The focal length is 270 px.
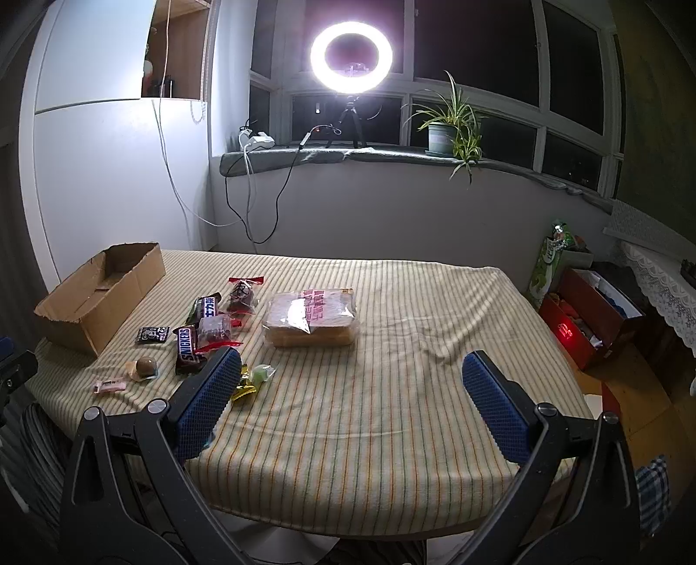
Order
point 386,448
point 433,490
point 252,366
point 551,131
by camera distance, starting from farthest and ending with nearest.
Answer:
1. point 551,131
2. point 252,366
3. point 386,448
4. point 433,490

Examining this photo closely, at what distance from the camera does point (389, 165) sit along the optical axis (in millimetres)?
722

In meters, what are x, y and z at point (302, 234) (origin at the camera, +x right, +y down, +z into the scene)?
(-0.150, -0.126, 0.840)

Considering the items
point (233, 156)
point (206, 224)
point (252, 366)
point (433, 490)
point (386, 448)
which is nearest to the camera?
point (433, 490)

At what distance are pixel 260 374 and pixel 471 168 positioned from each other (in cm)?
75.9

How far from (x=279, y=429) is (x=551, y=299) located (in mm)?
905

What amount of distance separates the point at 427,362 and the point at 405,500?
15.7 cm

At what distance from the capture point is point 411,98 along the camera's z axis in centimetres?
122.0

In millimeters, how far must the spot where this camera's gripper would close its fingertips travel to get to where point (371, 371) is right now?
155

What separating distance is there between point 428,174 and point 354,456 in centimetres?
73.2

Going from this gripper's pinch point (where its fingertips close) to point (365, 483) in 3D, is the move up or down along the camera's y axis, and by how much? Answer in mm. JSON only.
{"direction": "down", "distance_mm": 125}

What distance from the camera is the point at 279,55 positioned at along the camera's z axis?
110.3cm

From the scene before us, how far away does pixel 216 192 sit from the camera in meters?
0.79

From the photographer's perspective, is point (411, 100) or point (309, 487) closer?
point (309, 487)

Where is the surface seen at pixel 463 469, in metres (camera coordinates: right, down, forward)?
(0.094, 0.162, 0.164)

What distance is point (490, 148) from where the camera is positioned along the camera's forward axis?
1317 millimetres

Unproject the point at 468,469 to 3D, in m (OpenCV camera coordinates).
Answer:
(0.099, 0.162, 0.163)

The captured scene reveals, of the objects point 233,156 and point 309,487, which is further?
point 233,156

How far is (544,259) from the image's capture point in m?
0.76

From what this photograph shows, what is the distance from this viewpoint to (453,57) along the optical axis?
1.08 meters

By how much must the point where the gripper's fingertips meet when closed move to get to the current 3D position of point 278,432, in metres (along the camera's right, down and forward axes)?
(-0.063, 0.101, 0.069)

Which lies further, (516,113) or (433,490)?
(516,113)

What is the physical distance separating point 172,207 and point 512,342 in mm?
827

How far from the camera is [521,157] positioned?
130.2 cm

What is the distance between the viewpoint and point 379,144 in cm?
140.1

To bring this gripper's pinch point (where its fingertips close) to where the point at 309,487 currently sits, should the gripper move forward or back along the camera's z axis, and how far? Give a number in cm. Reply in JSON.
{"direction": "forward", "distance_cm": 2.5}

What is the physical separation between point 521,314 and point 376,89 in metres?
1.40
